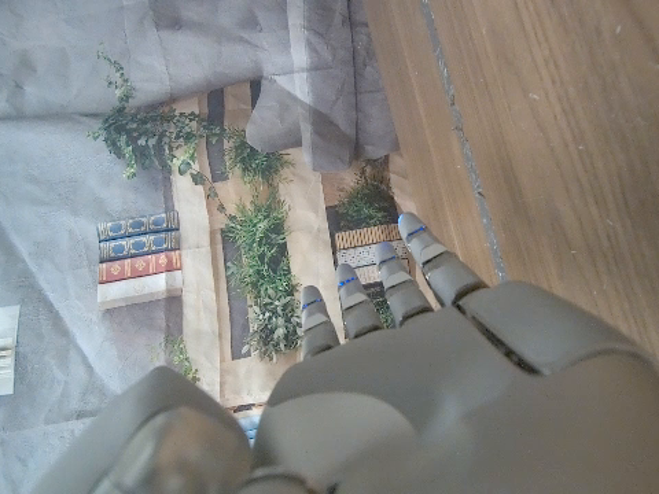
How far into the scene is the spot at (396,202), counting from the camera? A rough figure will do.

Approximately 20 inches.

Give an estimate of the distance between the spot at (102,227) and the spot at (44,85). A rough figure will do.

Approximately 12 inches.

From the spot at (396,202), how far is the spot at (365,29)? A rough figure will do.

Approximately 12 inches.

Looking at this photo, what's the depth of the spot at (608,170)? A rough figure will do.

Approximately 5 inches.

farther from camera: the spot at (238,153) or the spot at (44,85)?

The spot at (44,85).

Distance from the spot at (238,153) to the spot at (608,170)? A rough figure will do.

Approximately 20 inches.

